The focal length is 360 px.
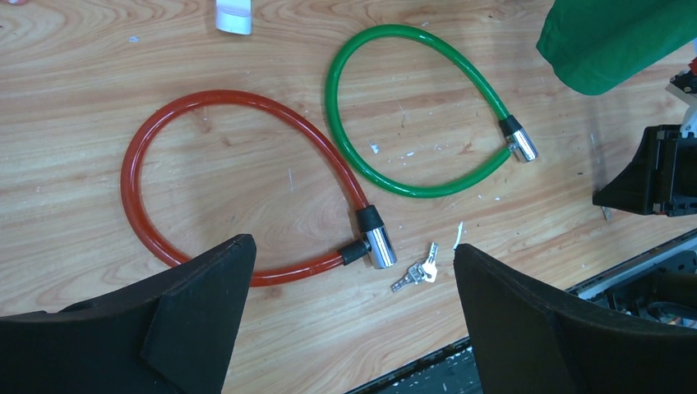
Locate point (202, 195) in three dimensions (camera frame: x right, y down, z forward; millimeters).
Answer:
(-132, -4, 306)

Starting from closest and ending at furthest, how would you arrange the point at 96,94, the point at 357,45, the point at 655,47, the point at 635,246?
1. the point at 655,47
2. the point at 96,94
3. the point at 357,45
4. the point at 635,246

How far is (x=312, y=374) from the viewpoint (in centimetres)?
33.0

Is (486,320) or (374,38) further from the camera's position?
(374,38)

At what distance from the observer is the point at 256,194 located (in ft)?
1.058

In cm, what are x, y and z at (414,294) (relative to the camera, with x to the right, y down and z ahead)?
(6.3, 9.8, 37.3)

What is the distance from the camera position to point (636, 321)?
0.068 metres

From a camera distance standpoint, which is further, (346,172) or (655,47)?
(346,172)

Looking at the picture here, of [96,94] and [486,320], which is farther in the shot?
[96,94]

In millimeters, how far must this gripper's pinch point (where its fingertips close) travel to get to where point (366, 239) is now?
193

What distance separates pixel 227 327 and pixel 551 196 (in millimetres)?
446

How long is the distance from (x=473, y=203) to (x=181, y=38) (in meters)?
0.337

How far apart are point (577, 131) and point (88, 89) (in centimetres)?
54.9

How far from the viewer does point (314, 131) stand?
0.334m

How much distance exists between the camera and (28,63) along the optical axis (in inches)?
10.57

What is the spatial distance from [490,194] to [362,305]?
0.199 meters

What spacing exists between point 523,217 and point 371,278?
212mm

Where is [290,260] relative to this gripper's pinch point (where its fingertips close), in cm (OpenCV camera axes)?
(-5.9, 3.7, 18.0)

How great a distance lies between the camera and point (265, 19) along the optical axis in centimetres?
33.4

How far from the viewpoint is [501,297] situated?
98 millimetres

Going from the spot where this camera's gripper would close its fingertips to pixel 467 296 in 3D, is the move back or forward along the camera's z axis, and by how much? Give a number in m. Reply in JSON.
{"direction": "back", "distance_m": 0.022}

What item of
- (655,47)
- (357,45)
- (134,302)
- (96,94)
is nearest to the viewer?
(134,302)

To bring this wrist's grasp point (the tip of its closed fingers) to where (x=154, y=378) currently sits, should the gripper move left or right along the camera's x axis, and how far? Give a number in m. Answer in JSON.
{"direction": "left", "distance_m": 0.043}

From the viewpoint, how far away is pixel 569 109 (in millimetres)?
471

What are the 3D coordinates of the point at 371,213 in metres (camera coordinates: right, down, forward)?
(0.016, 0.012, 0.338)

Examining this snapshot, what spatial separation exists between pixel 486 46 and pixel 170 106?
0.359m

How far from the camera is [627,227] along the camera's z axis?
499 millimetres
